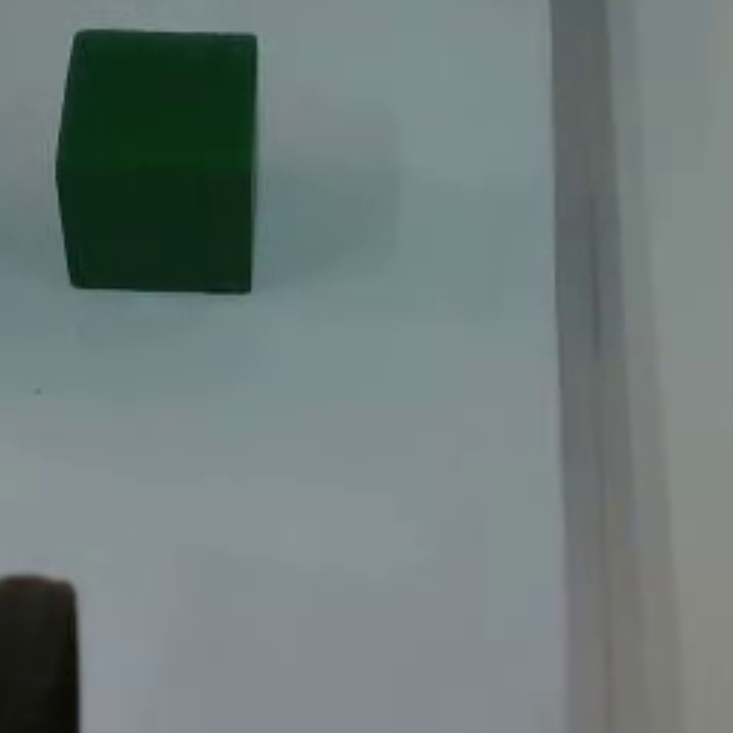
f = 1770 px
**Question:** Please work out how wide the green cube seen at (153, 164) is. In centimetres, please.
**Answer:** 4.8

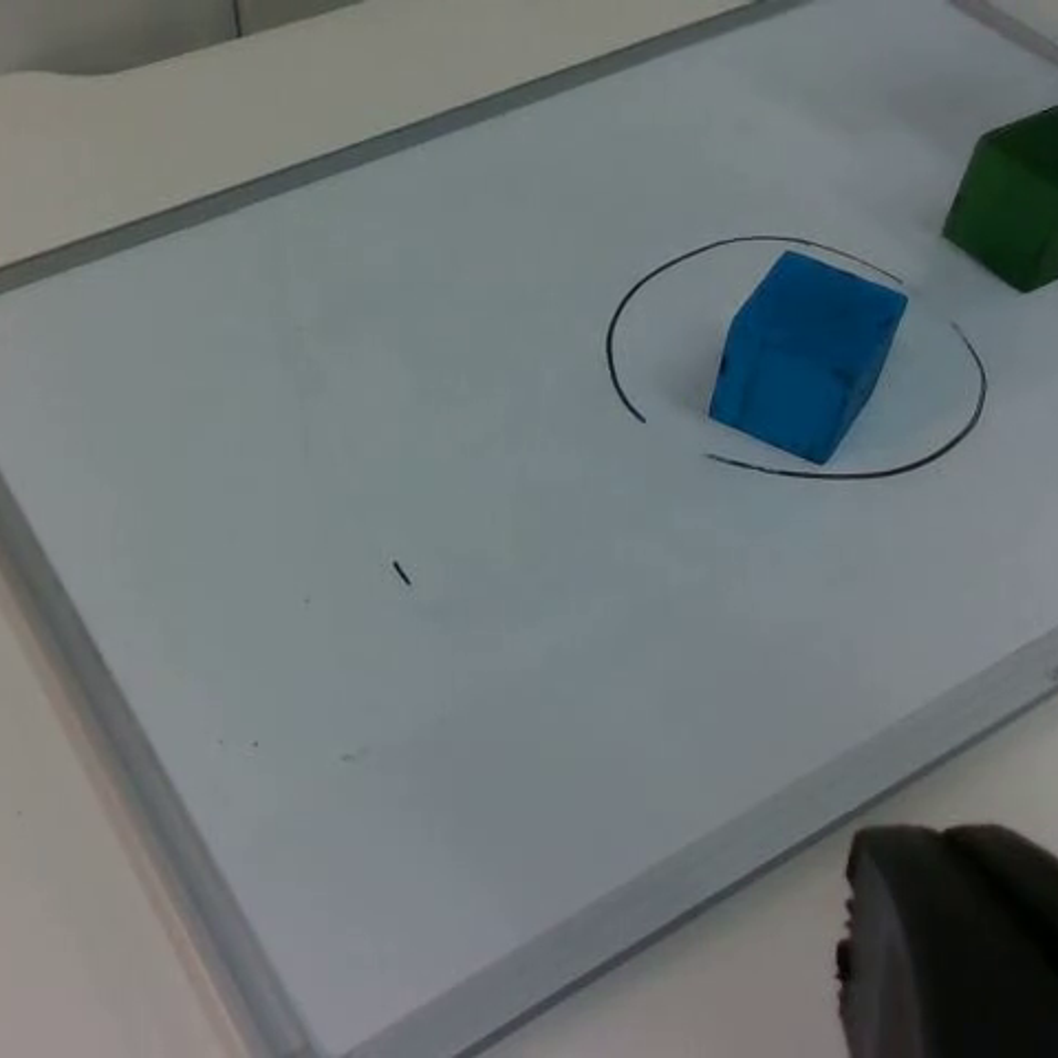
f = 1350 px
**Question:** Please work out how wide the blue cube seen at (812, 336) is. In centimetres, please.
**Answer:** 5.9

